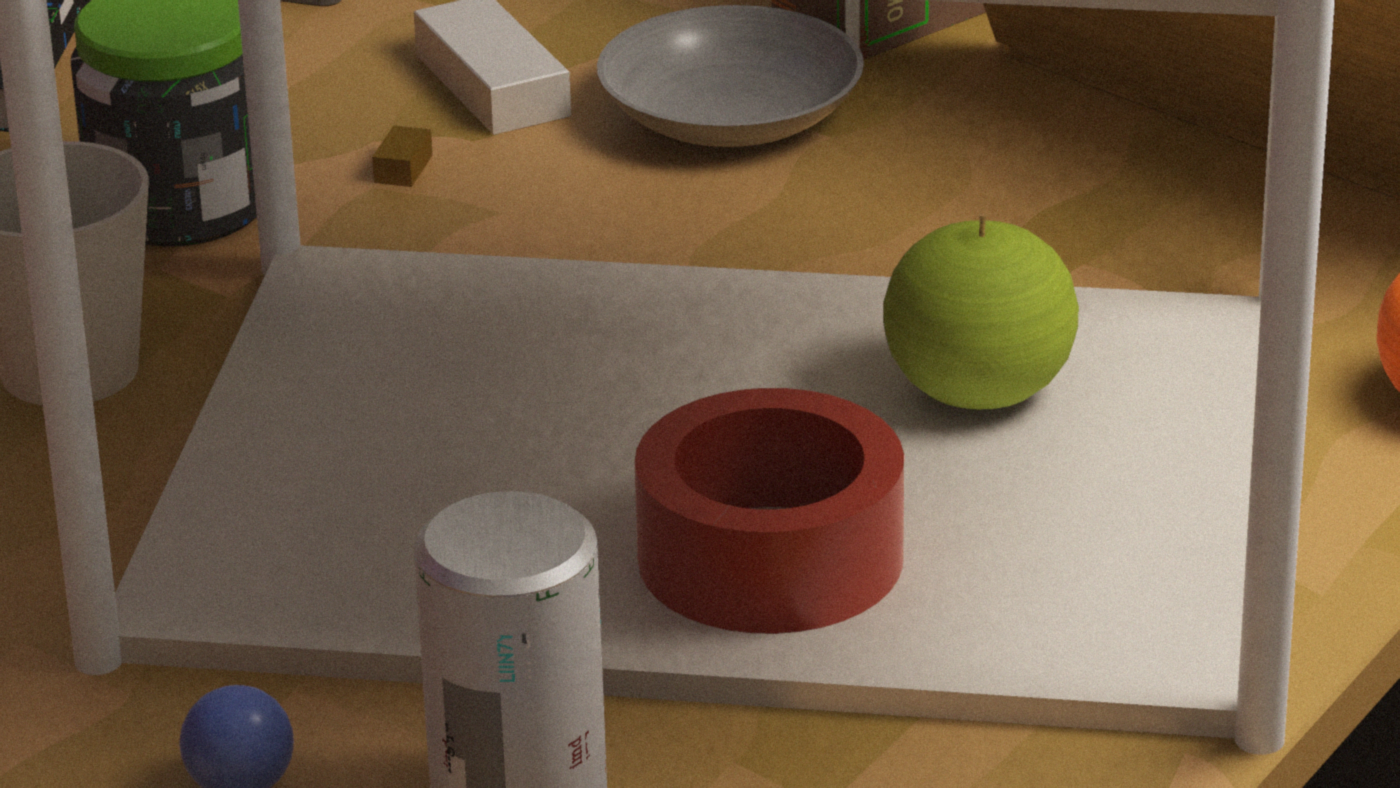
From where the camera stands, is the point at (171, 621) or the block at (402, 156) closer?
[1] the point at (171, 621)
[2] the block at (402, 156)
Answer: 1
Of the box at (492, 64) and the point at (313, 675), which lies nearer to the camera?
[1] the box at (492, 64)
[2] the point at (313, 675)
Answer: 2
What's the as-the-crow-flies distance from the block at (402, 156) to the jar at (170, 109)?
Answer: 0.4 feet
